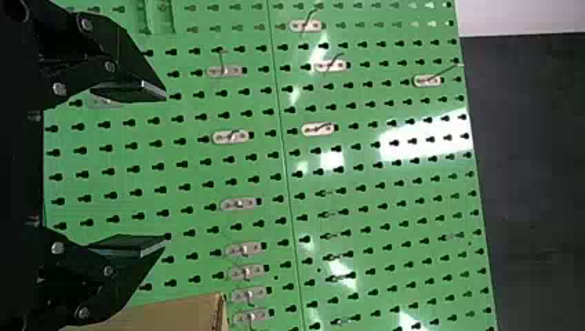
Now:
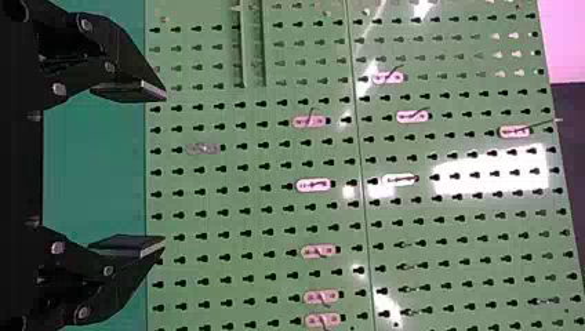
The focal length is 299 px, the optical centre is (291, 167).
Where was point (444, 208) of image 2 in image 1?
[362, 156]
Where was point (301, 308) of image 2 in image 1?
[223, 262]
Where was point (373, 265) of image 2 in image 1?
[295, 215]
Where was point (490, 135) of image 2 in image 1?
[406, 84]
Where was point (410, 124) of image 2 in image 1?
[328, 73]
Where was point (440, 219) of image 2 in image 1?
[359, 167]
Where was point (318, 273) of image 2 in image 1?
[239, 226]
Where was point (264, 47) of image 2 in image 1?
out of view
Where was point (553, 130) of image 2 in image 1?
[461, 80]
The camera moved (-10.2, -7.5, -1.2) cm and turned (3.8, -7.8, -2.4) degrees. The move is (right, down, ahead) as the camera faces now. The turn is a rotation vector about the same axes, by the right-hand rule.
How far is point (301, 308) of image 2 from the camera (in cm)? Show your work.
Same point in image 1: (223, 262)
Lens distortion: small
Corrected for the turn = (223, 262) rotated by (-3.8, 7.8, 2.4) degrees = (259, 280)
Parallax in x = 259 - 301 = -42 px
Pixels from centre = 259 - 291 = -32 px
Depth = (focal length · move right - pixels from centre · move ahead) / parallax = (299 · (-10.2) - (-32) · (-1.2)) / (-42) = (-3049.8 - 38.4) / (-42) = -3088.2 / (-42) = 73.5 cm
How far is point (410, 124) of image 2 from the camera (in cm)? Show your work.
Same point in image 1: (328, 73)
Lens distortion: small
Corrected for the turn = (328, 73) rotated by (-3.8, 7.8, 2.4) degrees = (373, 95)
Parallax in x = 373 - 410 = -37 px
Pixels from centre = 373 - 291 = 82 px
Depth = (focal length · move right - pixels from centre · move ahead) / parallax = (299 · (-10.2) - 82 · (-1.2)) / (-37) = (-3049.8 - (-98.4)) / (-37) = -2951.4 / (-37) = 79.8 cm
